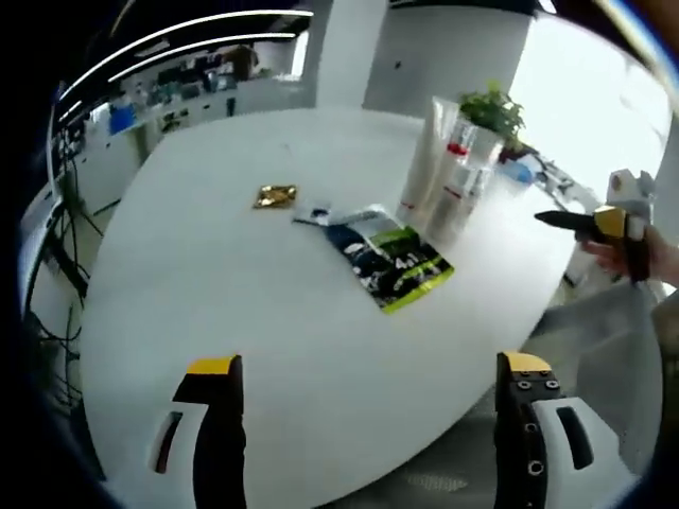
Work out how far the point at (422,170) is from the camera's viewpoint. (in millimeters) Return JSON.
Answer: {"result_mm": 259}
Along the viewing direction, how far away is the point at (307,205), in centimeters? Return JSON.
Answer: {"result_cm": 31.6}
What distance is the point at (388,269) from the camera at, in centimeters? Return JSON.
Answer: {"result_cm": 25.3}
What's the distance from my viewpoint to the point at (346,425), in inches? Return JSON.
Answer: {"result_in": 5.5}
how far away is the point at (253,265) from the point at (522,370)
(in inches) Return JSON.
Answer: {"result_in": 9.8}
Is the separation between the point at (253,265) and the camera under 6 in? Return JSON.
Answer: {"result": false}
